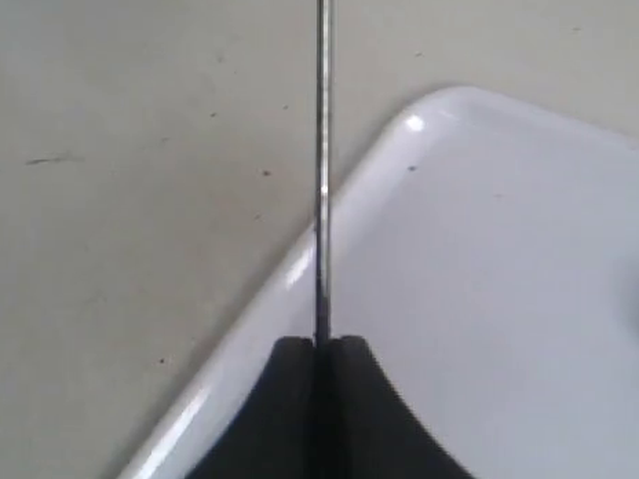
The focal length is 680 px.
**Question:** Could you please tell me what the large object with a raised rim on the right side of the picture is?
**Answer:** A white tray

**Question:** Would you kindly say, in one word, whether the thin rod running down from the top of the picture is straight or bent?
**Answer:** Straight

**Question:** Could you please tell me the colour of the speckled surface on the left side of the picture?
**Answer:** Greyish beige

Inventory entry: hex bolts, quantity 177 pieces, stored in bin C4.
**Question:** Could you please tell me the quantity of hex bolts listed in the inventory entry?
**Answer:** The entry lists 177 pieces.

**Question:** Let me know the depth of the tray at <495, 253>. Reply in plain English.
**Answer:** The range from the camera to the tray at <495, 253> is 24.6 centimeters.

